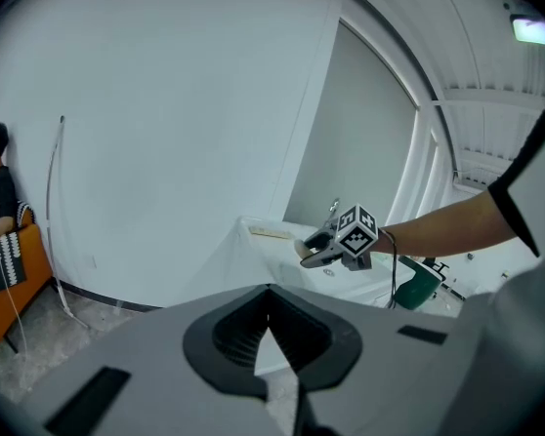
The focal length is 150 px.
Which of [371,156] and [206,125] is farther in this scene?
[371,156]

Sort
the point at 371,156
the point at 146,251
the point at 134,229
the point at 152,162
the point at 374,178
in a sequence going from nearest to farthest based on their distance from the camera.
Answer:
1. the point at 152,162
2. the point at 134,229
3. the point at 146,251
4. the point at 371,156
5. the point at 374,178

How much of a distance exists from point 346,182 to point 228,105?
3.218ft

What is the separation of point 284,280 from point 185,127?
0.677 m

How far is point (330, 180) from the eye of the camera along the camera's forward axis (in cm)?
102.6

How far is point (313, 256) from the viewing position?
0.360 m

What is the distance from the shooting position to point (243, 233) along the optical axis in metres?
0.617

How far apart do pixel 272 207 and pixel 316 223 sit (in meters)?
0.523

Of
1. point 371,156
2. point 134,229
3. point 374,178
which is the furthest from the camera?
point 374,178

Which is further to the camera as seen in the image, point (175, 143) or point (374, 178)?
point (374, 178)

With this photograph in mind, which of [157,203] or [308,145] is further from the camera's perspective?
[308,145]

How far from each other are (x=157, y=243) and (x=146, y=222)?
11.8 cm

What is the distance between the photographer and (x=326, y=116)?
2.720ft

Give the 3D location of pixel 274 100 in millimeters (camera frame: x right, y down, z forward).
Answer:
(14, -532, 561)

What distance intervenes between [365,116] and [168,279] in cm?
178.2

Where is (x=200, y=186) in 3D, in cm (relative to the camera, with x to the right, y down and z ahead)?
(-31.3, -13.6, 59.6)

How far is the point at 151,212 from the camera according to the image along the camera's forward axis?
55.2cm

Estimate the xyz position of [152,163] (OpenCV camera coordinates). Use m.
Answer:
(-0.494, -0.225, 0.484)

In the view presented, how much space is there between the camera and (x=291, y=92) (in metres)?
0.567

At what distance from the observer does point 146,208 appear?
535 mm

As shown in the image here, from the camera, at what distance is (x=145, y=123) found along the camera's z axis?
1.350 feet

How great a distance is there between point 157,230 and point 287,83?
931mm

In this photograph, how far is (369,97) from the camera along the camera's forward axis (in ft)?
2.844
